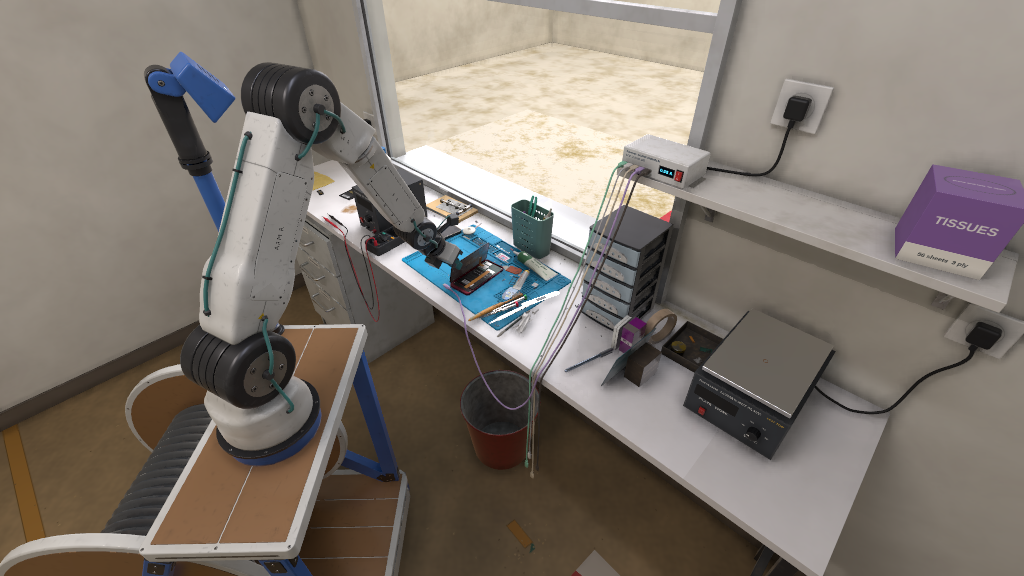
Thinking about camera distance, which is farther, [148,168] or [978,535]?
[148,168]

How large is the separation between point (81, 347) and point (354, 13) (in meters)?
1.76

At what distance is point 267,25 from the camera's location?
1.95 m

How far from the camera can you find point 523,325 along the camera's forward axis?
4.057 feet

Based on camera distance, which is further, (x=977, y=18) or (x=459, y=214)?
(x=459, y=214)

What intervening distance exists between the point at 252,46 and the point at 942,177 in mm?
2264

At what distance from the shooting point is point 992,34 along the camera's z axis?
68.0 centimetres

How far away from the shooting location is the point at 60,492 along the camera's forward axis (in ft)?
5.53

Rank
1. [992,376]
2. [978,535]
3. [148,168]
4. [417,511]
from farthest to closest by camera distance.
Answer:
1. [148,168]
2. [417,511]
3. [978,535]
4. [992,376]

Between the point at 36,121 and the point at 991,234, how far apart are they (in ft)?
8.21

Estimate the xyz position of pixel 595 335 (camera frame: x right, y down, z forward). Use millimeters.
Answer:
(216, 123, 1223)

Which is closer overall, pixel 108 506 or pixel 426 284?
pixel 426 284

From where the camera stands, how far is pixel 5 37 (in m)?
1.46

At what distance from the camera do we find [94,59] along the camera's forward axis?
162.2cm

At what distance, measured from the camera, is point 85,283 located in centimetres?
188.1

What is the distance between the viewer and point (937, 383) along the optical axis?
0.94 metres

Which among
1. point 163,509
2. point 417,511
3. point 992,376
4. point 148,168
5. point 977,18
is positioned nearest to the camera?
point 977,18

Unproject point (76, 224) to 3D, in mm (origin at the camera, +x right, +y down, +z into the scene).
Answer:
(-1639, -239, 1780)

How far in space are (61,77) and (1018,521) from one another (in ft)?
9.38

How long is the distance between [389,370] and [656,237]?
144.0 cm

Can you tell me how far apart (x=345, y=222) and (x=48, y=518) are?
4.669 feet

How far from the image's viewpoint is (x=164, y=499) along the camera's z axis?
1.01 metres

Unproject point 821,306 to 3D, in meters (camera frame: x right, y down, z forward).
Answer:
(0.675, 0.040, 1.032)
